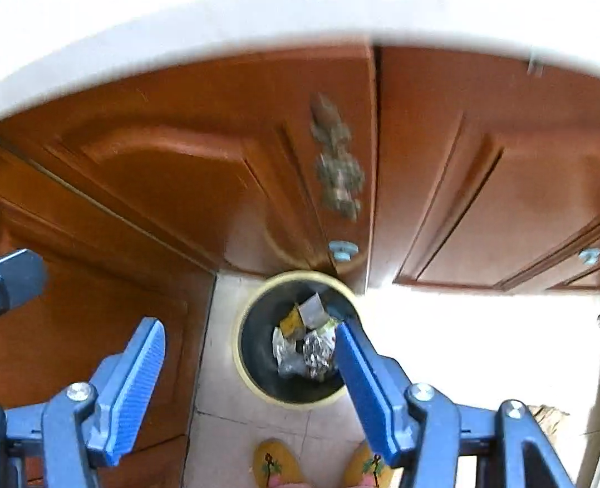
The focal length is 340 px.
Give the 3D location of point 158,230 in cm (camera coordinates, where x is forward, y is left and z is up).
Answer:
(51.8, 22.8, 2.2)

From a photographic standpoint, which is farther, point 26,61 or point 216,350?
point 216,350

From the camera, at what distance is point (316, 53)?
0.446 feet

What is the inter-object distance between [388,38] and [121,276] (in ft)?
1.653

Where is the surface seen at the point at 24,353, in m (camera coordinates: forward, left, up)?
(0.288, 0.318, -0.135)

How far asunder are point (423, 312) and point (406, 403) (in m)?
0.743

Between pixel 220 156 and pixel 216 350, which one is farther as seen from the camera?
pixel 216 350

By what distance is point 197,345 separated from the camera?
0.770 metres

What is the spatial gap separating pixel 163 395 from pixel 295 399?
284 millimetres

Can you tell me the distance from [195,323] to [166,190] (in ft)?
1.602

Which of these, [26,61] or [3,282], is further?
[26,61]

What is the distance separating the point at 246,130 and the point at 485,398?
0.814 metres

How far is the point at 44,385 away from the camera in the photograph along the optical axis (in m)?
0.316

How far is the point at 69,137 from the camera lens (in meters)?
0.235

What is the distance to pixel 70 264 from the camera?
0.376 meters

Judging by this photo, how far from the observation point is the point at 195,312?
2.460 feet

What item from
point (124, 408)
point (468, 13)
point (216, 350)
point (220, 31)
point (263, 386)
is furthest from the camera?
point (216, 350)

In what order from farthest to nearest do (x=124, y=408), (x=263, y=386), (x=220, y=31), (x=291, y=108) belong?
(x=263, y=386) > (x=291, y=108) > (x=220, y=31) > (x=124, y=408)

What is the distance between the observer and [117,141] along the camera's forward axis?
0.789 ft

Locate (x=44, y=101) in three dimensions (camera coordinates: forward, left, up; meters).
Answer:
(0.172, 0.174, 0.100)

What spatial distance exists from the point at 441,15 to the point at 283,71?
80 mm

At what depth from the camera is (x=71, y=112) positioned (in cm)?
19.3

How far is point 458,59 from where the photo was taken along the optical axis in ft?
0.424
